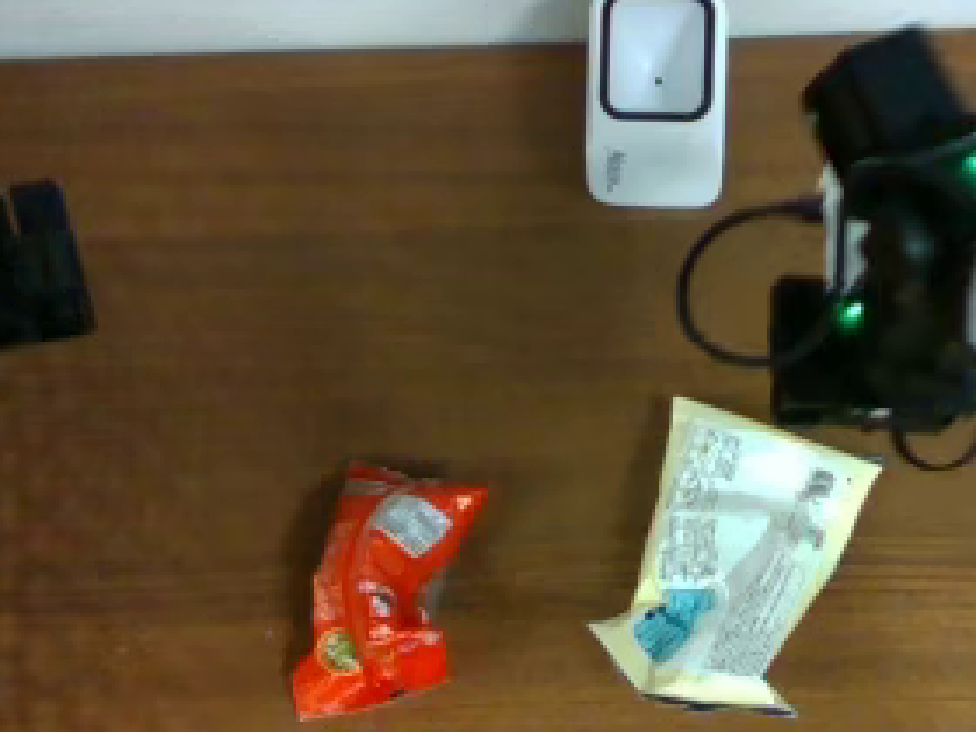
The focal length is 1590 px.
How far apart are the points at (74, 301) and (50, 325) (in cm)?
1.5
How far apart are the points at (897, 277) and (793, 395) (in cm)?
13.7
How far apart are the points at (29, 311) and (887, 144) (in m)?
0.362
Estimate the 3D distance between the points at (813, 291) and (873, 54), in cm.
13.3
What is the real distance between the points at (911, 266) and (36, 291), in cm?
37.2
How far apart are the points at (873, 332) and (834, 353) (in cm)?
4.0
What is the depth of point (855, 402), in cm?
73.5
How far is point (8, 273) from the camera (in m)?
0.660
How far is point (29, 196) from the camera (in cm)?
68.3
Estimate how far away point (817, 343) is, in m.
0.738
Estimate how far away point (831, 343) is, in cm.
73.4
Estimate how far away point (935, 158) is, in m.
0.579
